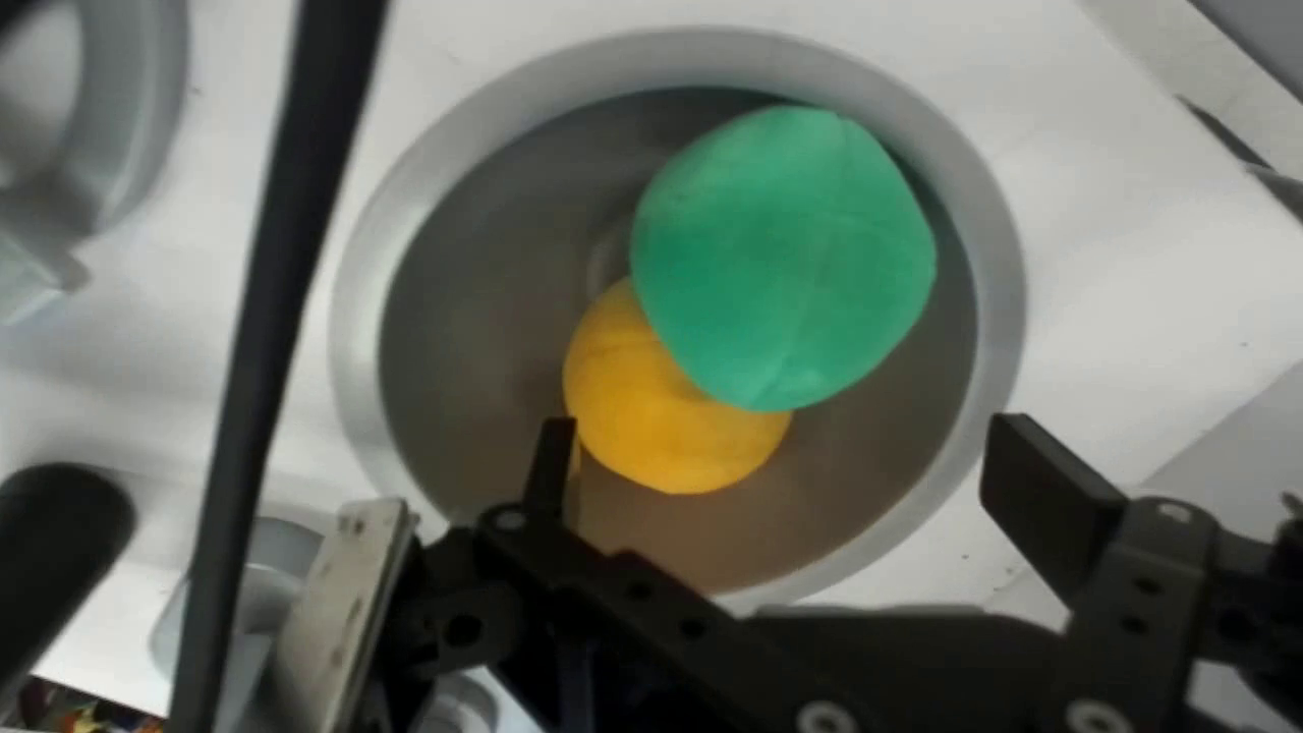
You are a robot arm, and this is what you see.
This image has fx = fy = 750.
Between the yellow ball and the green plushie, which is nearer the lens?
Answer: the green plushie
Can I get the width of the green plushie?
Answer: 5.9 centimeters
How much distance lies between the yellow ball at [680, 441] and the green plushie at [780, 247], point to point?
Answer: 5.9 centimeters
